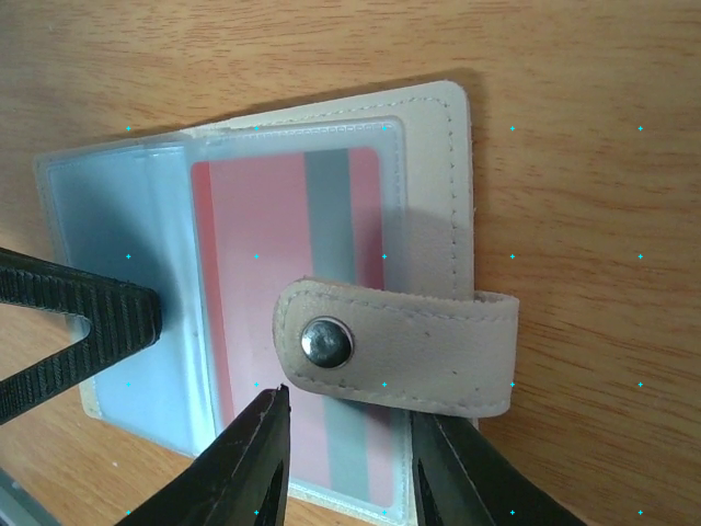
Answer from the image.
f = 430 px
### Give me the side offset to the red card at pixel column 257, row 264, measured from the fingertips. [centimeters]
About 2.3 cm to the left, I think.

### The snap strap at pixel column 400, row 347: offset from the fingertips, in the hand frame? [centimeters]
Travel 0.9 cm to the right, 2.4 cm up and 0.9 cm back.

